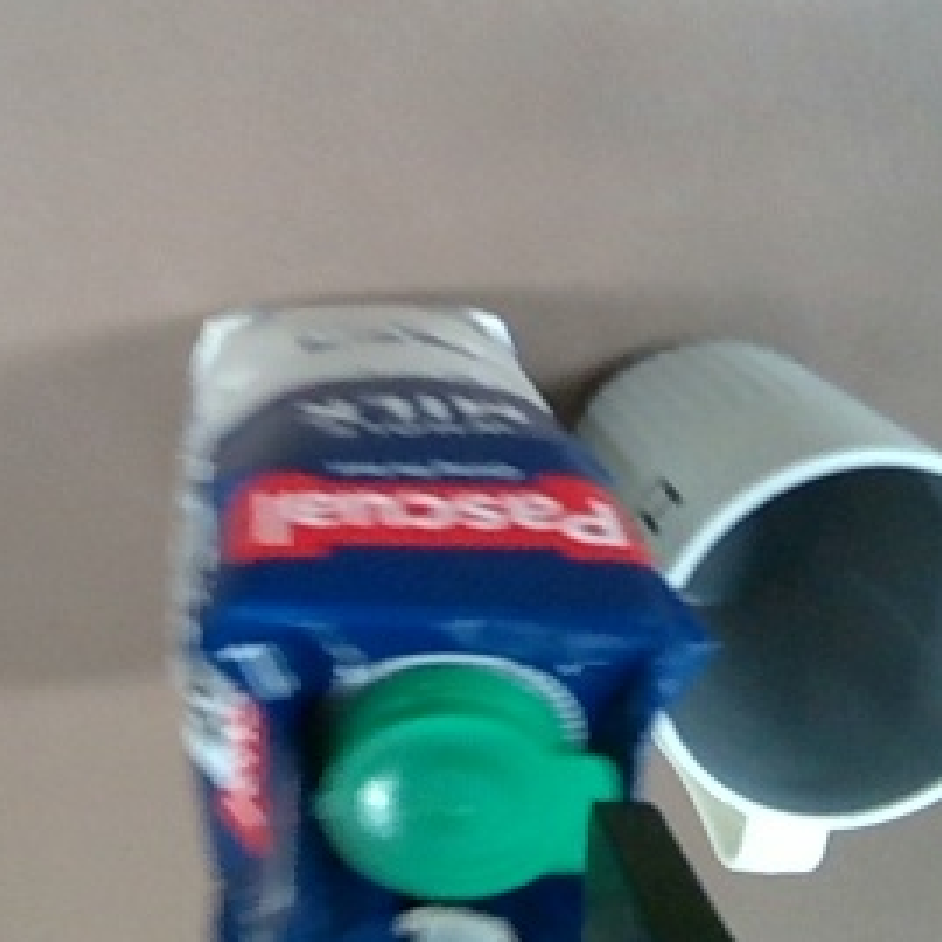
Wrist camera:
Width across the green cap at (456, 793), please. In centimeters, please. 3.6cm
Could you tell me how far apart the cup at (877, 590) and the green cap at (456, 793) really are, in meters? Straight line: 0.203m.
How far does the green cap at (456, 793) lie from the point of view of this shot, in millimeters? Close to 162mm.
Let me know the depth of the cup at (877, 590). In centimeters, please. Depth: 32.3cm.
